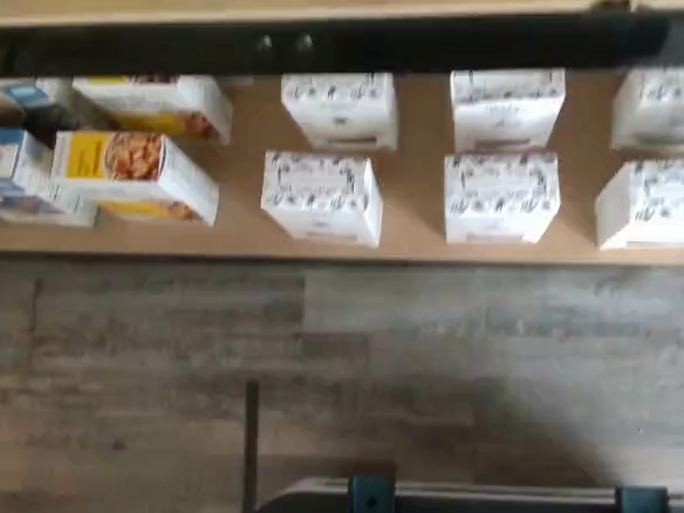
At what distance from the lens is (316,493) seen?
0.667m

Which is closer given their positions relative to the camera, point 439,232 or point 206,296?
point 439,232

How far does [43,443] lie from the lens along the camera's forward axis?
3.530 feet

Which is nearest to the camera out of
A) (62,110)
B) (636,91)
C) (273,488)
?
(636,91)

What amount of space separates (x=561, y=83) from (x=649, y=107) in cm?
11.2

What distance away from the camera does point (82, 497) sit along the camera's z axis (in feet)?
3.448

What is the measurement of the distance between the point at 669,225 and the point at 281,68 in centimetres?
54.9

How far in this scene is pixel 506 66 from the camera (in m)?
0.360

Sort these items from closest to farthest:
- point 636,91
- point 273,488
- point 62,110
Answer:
point 636,91, point 62,110, point 273,488

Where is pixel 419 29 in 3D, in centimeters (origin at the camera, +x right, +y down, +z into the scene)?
(3.7, -10.6, 33.4)

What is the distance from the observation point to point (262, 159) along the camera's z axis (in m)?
1.030

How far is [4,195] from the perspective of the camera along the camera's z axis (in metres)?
0.910

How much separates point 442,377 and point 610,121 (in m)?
0.422

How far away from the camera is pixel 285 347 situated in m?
1.042

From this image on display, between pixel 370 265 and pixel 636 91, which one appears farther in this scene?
pixel 370 265

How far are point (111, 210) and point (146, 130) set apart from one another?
12.7cm

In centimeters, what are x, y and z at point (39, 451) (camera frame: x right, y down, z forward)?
(-45.4, 29.3, 107.5)

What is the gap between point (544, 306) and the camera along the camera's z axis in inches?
39.03

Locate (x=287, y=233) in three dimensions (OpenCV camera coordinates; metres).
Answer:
(-0.077, -0.032, 0.992)

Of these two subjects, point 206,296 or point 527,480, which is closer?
point 527,480

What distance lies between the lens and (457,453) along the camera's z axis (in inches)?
38.35

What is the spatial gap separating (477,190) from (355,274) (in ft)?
1.035

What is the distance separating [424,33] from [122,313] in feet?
2.846
